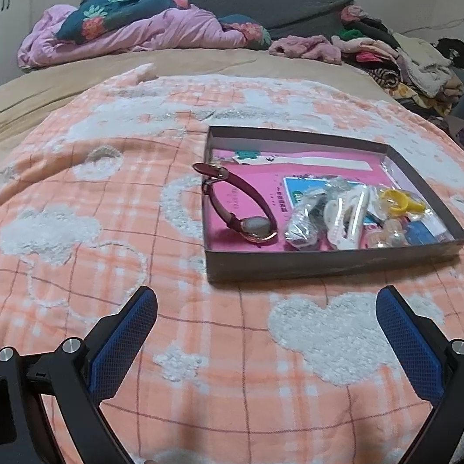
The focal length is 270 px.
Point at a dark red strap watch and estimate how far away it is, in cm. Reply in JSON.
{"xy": [256, 228], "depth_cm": 25.8}
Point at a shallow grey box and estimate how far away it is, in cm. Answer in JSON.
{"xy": [225, 266], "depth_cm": 20.6}
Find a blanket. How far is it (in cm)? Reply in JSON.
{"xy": [193, 27], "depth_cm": 113.0}
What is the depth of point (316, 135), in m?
0.393
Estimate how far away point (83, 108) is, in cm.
45.7
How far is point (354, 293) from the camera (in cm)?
23.4
